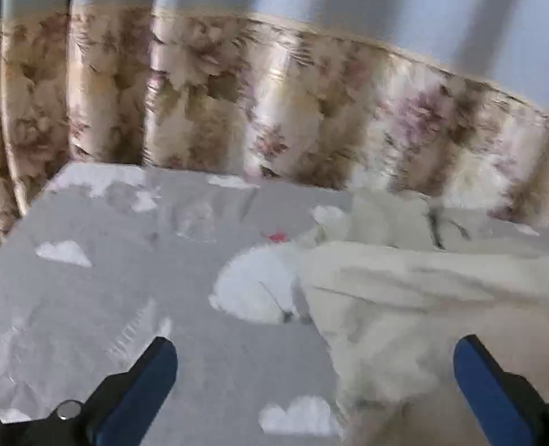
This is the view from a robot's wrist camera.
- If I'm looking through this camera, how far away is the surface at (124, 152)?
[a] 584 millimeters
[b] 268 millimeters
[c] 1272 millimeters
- a
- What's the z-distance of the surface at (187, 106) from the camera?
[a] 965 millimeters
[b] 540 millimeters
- b
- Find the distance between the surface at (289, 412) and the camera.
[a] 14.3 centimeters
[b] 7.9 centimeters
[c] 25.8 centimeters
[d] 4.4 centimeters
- c
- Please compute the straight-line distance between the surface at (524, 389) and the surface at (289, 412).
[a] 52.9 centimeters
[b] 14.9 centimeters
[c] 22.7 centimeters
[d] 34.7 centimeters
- c
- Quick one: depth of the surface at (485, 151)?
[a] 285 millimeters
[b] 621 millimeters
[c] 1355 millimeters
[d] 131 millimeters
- b
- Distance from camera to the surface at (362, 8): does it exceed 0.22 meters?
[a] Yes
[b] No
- a
